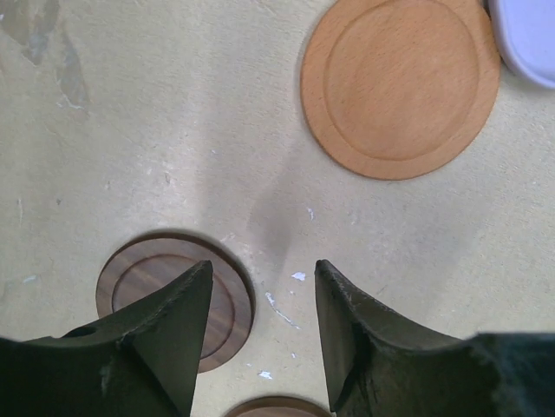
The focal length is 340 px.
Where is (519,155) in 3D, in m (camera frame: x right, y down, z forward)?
(0.119, -0.028, 0.167)

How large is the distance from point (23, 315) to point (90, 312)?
0.137 ft

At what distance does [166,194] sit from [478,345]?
16.6 centimetres

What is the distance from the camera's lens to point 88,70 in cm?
16.1

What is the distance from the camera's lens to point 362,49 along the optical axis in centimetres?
15.0

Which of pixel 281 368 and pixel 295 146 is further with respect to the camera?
pixel 281 368

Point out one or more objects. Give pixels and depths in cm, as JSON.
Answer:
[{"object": "lavender tray", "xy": [529, 44], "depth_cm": 15.0}, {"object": "dark coaster", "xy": [143, 274], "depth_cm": 18.4}, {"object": "light coaster", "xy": [401, 87], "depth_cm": 15.5}]

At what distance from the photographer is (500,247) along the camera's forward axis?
18.1 centimetres

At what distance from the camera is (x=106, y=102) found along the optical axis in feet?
0.542

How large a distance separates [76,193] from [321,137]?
132 mm

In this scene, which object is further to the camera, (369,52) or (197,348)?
(369,52)

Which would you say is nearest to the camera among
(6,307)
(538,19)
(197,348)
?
(197,348)

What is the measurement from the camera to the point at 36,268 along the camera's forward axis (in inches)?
7.56

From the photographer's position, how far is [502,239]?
0.588 feet

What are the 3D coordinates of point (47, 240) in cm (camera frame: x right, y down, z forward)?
(-13.1, 1.6, 18.7)

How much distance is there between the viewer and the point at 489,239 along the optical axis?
0.589ft

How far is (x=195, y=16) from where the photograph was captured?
0.153m

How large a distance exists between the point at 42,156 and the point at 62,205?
27 mm
